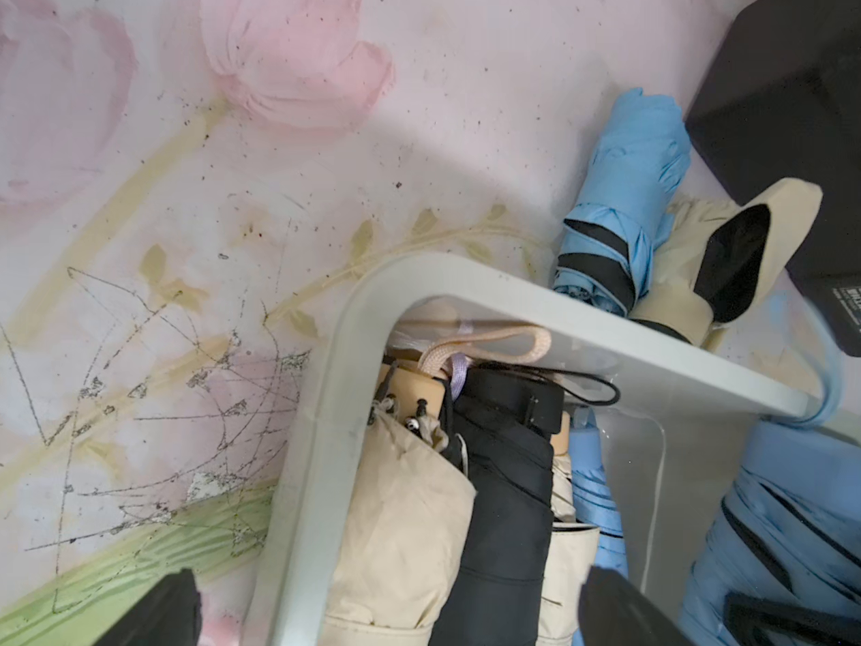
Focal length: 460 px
- L/R offset from the jaws to the beige sleeve @ (738,252): Right: 22 centimeters
- remaining gripper advance to the beige sleeve @ (738,252): 21 centimeters
